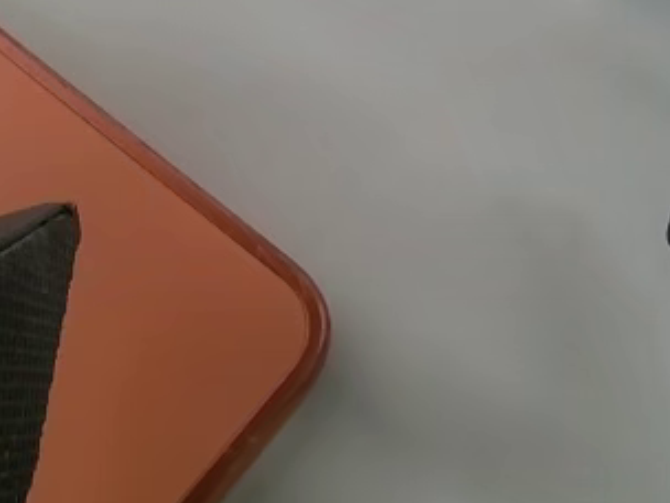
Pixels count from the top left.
which farther the point at x=250, y=124 vs the point at x=289, y=373: point at x=250, y=124
nearer to lens (the point at x=499, y=376 / the point at x=58, y=263): point at x=58, y=263
distance the point at x=499, y=376 to the point at x=545, y=241 (centimeters): 2.6
